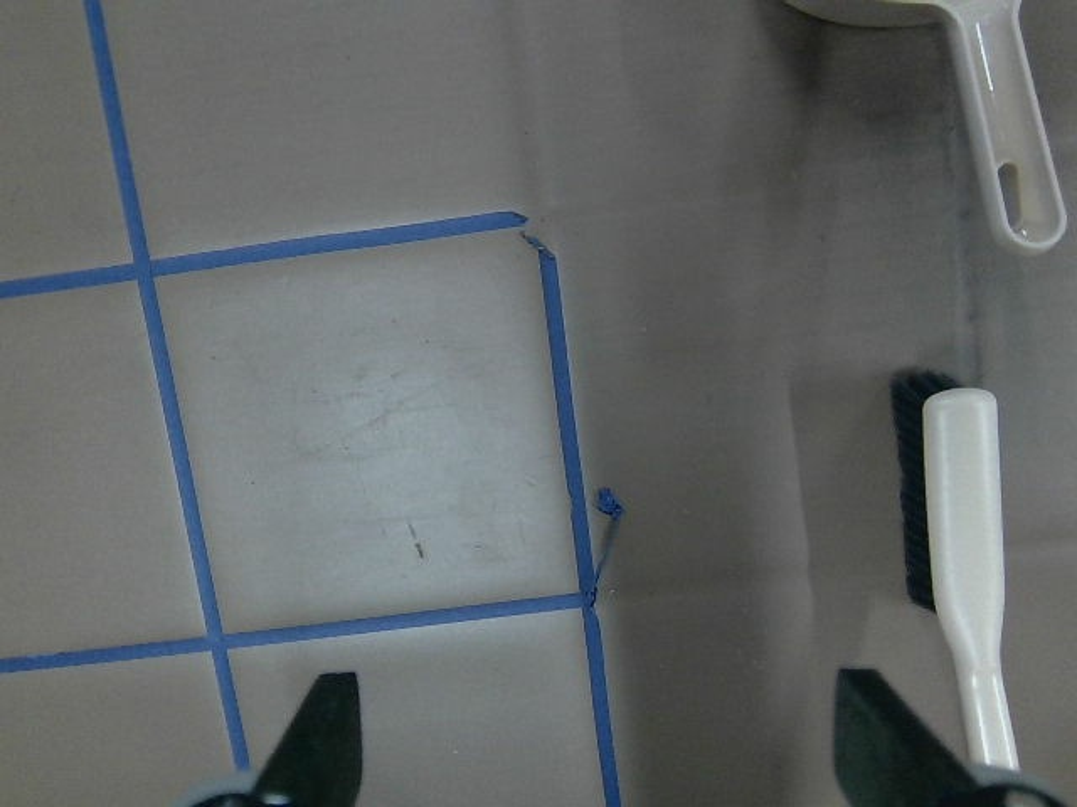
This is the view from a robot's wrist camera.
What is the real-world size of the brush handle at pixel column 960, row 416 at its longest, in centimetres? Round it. 21
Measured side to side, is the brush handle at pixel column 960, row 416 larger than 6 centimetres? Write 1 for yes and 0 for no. 0
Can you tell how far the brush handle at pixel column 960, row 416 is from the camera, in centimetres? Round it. 42
